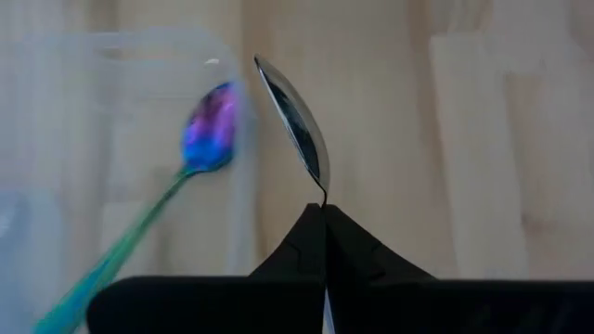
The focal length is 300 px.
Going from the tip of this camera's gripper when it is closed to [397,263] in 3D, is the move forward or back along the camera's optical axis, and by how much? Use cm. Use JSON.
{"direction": "back", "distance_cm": 4.5}

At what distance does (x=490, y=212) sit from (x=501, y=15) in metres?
0.142

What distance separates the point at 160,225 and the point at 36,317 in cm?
12.1

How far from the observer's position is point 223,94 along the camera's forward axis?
0.207 meters

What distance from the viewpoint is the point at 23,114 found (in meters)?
0.256

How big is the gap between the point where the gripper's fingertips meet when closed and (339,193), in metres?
0.108

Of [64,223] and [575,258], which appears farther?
[64,223]

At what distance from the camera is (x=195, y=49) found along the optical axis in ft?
0.792

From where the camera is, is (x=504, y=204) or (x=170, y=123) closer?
(x=504, y=204)

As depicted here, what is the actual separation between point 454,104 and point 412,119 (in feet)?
0.101

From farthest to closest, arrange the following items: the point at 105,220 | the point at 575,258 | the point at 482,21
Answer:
the point at 105,220
the point at 482,21
the point at 575,258

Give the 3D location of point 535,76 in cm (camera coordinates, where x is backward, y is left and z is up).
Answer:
(-20.7, -16.5, 6.5)

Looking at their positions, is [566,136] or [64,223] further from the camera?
[64,223]

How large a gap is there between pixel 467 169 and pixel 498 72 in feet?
0.238

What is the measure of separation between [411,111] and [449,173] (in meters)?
0.050

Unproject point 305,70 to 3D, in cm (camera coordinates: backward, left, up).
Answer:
(-22.8, -0.5, 7.5)

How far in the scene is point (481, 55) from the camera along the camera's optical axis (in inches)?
8.37

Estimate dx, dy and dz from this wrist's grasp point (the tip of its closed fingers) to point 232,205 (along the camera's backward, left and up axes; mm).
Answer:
(-115, 60, -7)

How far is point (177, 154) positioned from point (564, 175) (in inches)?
10.81

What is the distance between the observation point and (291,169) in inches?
8.73

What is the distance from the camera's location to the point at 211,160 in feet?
0.686

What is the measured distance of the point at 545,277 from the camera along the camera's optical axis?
194 millimetres

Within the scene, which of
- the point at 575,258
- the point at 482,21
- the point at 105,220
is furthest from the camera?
the point at 105,220

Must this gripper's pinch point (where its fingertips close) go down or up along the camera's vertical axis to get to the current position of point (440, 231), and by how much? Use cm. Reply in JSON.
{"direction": "down", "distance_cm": 2.3}

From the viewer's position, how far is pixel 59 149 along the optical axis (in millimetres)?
248

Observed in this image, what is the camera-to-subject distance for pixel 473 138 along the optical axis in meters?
0.208

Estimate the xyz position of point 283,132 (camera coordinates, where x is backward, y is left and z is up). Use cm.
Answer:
(-22.5, 1.2, 2.9)
